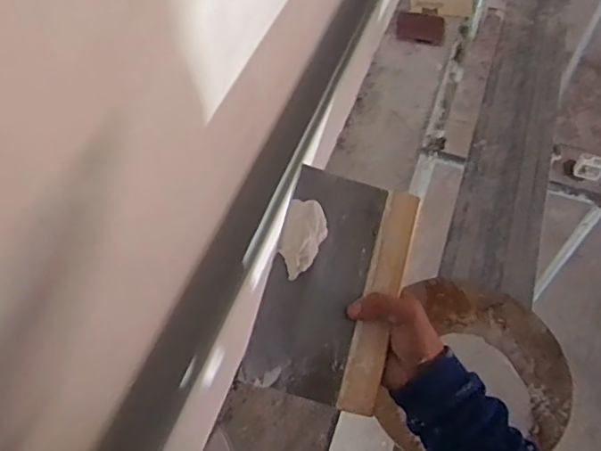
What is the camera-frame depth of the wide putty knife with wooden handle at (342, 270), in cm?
46.0
